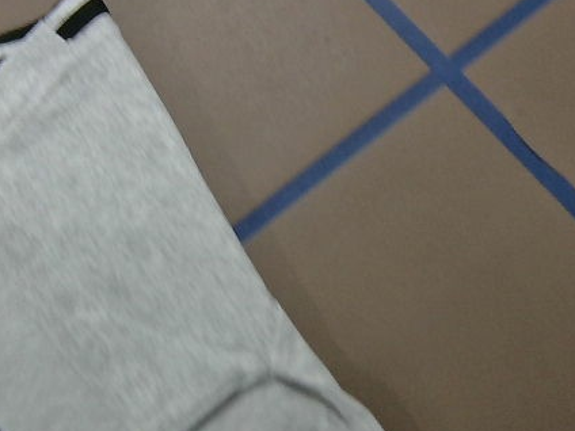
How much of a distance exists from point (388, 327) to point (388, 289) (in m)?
0.02

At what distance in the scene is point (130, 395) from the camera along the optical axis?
0.28m

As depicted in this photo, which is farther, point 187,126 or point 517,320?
point 187,126

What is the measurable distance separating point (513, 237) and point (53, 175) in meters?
0.22

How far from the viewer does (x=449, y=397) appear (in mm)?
278

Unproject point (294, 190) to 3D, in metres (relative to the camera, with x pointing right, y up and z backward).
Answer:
(0.004, 0.012, -0.308)

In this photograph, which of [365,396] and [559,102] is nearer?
[365,396]

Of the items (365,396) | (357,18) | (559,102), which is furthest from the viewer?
(357,18)

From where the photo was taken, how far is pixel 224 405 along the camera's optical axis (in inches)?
10.70

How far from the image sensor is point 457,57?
1.030 feet

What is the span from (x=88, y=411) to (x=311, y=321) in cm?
10.7

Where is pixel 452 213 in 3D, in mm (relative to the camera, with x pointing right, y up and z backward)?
(76, 1, -296)

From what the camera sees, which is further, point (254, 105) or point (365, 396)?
point (254, 105)

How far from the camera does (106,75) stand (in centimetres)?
31.5

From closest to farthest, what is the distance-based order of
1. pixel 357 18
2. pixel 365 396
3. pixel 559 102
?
pixel 365 396 < pixel 559 102 < pixel 357 18

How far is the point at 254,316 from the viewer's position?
0.28 meters

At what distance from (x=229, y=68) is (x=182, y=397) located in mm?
167

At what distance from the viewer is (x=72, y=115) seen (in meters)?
0.31

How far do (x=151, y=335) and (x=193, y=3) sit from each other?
18.1cm

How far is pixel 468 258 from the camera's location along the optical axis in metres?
0.29

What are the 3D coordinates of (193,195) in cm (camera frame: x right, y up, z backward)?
(-4.5, 0.9, -29.7)

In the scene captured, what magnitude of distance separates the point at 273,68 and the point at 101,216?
116mm

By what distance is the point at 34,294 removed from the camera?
0.958ft
